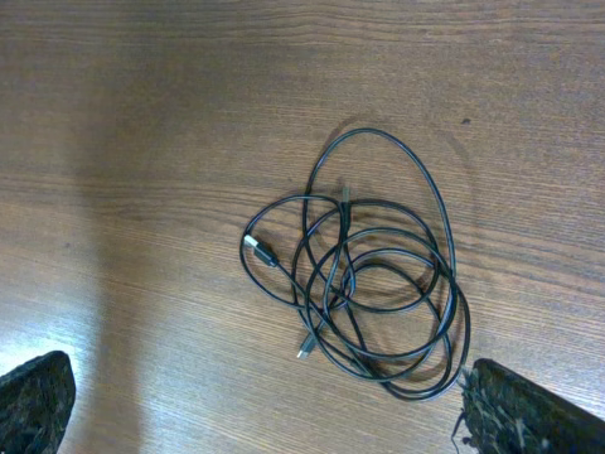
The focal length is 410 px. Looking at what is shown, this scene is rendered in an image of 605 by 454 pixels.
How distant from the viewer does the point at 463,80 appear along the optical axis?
309 mm

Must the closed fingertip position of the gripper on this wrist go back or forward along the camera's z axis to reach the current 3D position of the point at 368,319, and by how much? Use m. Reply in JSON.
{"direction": "forward", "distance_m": 0.221}

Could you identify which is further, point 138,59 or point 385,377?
point 138,59

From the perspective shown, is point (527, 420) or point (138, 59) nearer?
point (527, 420)

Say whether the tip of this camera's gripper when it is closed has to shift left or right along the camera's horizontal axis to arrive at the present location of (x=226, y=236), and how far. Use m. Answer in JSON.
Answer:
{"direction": "left", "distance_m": 0.059}

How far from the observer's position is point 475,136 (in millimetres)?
304

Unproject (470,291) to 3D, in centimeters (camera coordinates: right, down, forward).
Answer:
(11.9, 4.6, 29.8)

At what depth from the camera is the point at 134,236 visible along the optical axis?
0.375 m

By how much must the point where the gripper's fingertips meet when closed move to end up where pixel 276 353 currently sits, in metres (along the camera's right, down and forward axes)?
(-0.015, 0.068, 0.238)

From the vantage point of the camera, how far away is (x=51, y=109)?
0.412 metres

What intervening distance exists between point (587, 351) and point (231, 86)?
33.3 centimetres

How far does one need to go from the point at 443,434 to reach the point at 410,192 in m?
0.175

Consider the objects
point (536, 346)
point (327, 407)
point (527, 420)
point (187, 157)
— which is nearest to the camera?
point (527, 420)

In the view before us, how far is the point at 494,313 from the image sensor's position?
11.55 inches

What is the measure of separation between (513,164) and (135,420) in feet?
1.243

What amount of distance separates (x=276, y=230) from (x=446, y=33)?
19.9cm

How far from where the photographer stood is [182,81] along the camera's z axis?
37.2cm

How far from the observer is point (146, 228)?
372 millimetres

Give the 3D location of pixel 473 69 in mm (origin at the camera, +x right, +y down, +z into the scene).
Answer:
(125, -115, 307)

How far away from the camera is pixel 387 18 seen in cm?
32.6

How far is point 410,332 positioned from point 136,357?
0.796 ft

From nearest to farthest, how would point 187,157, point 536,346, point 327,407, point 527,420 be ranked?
point 527,420, point 536,346, point 327,407, point 187,157

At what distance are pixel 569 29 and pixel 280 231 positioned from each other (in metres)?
0.250

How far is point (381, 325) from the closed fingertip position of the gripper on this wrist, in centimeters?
23.1

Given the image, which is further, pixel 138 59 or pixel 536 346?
pixel 138 59

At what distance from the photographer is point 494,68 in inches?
11.96

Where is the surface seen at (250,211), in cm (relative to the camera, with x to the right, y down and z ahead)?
(-4.5, -1.3, 34.6)
